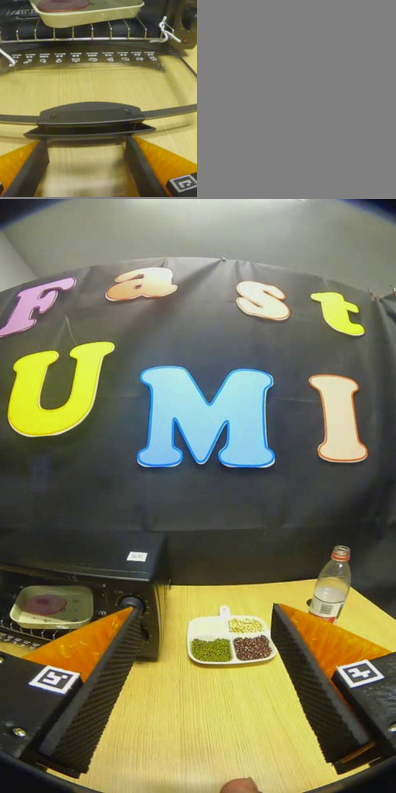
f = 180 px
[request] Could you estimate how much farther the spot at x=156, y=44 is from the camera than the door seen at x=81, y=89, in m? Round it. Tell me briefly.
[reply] 0.03 m more distance.
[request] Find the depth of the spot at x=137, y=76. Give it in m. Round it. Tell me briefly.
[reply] I'd say 0.24 m.
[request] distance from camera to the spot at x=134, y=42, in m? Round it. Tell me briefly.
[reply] Roughly 0.24 m from the viewpoint.
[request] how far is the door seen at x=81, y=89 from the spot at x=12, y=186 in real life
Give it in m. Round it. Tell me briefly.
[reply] Straight line: 0.16 m.
